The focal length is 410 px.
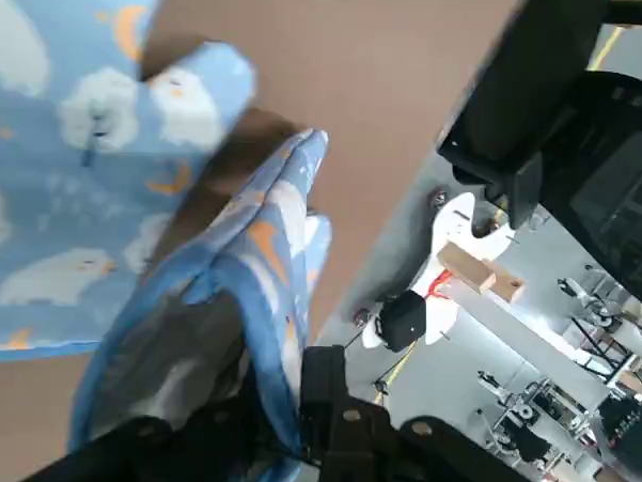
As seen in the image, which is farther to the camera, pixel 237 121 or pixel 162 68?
pixel 237 121

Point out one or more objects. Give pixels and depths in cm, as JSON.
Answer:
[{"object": "oven mitt", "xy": [78, 192], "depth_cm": 21.2}]

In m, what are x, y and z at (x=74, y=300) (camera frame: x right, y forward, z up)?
(-0.144, 0.241, -0.035)

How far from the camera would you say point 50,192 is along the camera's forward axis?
0.204 metres

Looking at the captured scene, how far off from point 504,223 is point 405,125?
1991 mm

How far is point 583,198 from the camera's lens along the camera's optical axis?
102.8cm

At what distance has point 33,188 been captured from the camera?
0.198m

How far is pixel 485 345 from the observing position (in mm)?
3531

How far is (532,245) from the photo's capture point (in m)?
2.995

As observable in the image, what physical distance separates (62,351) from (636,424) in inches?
73.85

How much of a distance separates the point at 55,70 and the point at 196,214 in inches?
4.67

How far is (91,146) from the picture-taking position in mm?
204

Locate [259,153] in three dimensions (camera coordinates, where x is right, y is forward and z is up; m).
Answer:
(-0.042, 0.282, 0.060)

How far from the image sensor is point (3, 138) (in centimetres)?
18.0

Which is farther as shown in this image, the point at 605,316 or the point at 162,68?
the point at 605,316

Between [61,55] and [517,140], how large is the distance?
42.42 inches

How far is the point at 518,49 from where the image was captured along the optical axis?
86.1cm

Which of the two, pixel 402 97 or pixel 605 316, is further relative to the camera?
pixel 605 316
